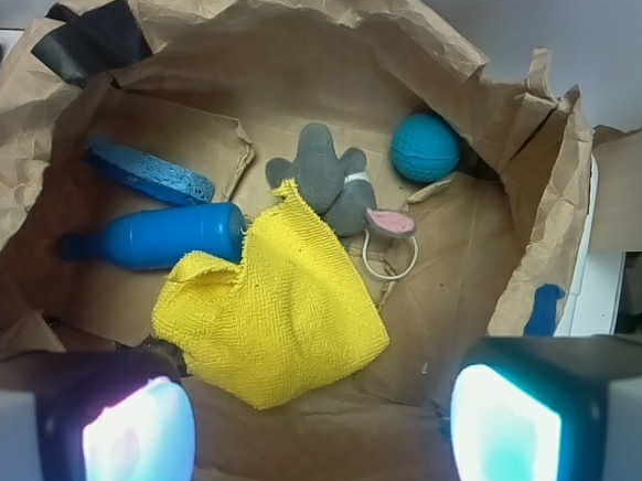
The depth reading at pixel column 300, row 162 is 7 in.
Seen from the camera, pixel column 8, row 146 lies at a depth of 5 in.
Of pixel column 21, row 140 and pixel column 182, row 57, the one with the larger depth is pixel column 182, row 57.
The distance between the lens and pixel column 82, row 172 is 8 in.
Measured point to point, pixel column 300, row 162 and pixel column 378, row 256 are 3 in apart.
